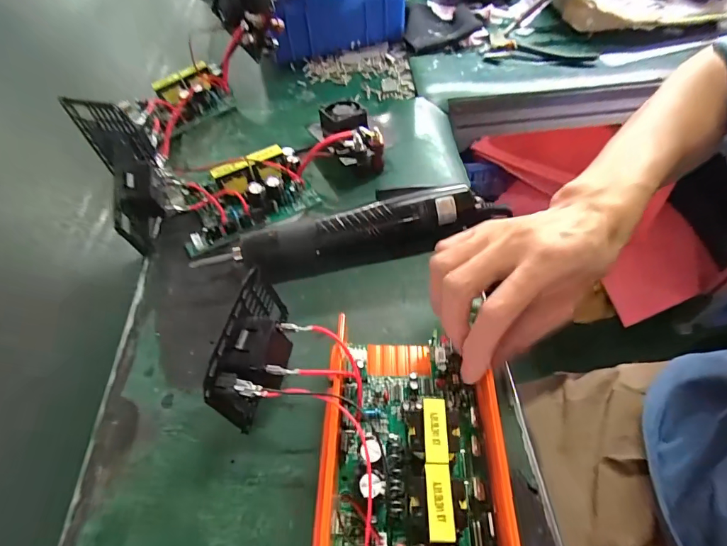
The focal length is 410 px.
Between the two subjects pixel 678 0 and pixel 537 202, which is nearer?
pixel 678 0

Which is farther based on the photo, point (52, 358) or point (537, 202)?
point (537, 202)

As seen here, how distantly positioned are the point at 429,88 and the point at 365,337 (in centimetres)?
35.7

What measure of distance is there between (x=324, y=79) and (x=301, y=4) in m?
0.084

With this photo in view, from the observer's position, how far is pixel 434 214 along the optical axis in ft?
1.102

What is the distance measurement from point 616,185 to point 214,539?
1.122 feet

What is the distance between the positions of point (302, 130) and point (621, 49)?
42.1 cm

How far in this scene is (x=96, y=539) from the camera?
232 millimetres

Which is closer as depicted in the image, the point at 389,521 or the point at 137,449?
the point at 389,521

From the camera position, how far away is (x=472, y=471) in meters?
0.236

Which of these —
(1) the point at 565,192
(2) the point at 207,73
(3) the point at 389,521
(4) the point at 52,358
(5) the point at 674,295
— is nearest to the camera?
(3) the point at 389,521

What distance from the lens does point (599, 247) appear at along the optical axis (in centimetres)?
25.2

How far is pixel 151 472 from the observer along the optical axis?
9.95 inches

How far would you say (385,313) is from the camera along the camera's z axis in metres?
0.316

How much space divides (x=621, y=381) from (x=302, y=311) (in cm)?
36.7

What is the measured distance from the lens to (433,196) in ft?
1.124

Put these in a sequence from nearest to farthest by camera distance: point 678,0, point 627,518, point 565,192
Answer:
point 565,192 → point 627,518 → point 678,0

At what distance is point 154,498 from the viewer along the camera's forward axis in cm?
24.4

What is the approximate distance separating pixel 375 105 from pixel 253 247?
10.40 inches

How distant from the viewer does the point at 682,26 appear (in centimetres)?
52.6

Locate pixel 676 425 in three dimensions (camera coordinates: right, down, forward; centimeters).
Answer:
(29.0, 14.2, 37.8)

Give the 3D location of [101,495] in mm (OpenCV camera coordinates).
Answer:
(-158, 134, 245)

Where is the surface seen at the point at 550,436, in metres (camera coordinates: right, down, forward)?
(0.212, 0.185, 0.461)
